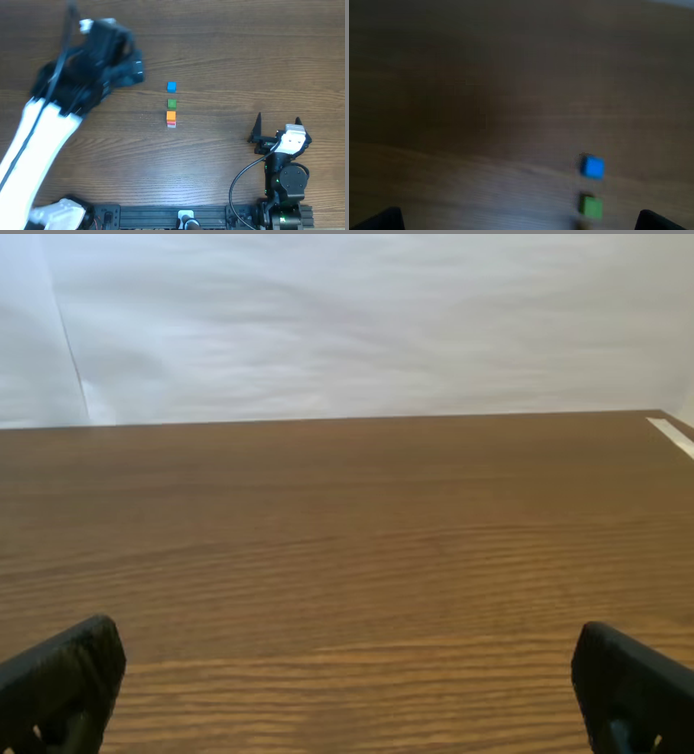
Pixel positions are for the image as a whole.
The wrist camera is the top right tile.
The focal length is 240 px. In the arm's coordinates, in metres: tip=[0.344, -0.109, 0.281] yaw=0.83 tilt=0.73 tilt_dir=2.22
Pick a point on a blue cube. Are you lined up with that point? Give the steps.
Blue cube: pixel (592, 167)
Spot straight below the gripper: (497, 203)
Error right in the picture ~ 0.147 m
Error up in the picture ~ 0.060 m
Picture right, in the arm's axes = (cos(yaw), sin(yaw)) = (cos(0.83), sin(0.83)) = (0.675, 0.738)
Picture up, in the arm's axes = (-sin(yaw), cos(yaw)) = (-0.738, 0.675)
Move = error right * picture right + error up * picture up = 0.147 * (0.675, 0.738) + 0.060 * (-0.738, 0.675) = (0.055, 0.149) m
Goal = tip + move = (0.344, -0.109) + (0.055, 0.149) = (0.399, 0.040) m
Length of the move = sqrt(0.055**2 + 0.149**2) = 0.159 m
Lined up (within 0.02 m)? 0.159 >= 0.02, so no
